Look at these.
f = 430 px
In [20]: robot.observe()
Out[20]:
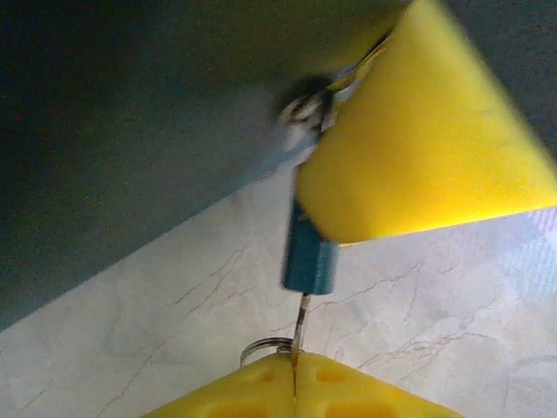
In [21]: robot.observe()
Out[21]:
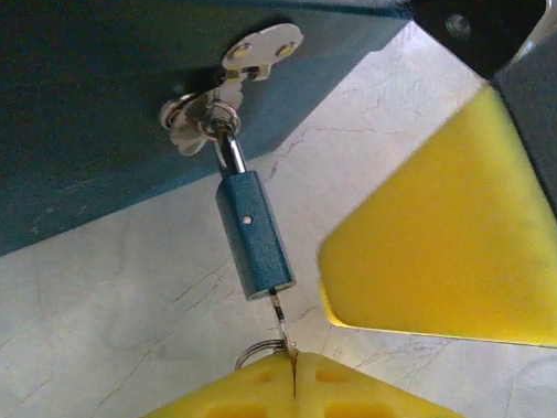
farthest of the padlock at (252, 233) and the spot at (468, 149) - The padlock at (252, 233).
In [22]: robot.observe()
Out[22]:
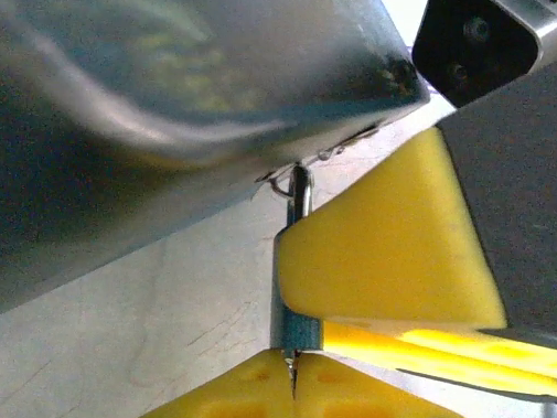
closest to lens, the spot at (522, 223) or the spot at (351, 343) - The spot at (522, 223).
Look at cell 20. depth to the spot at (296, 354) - 8.8 cm.
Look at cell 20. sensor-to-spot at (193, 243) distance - 12.9 cm.
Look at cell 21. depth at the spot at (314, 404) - 6.9 cm.
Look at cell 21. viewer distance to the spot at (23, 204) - 8.4 cm.
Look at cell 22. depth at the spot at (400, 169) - 7.3 cm.
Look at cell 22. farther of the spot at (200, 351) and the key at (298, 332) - The spot at (200, 351).
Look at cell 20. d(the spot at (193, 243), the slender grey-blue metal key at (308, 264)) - 5.6 cm.
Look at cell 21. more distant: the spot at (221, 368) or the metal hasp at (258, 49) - The spot at (221, 368).
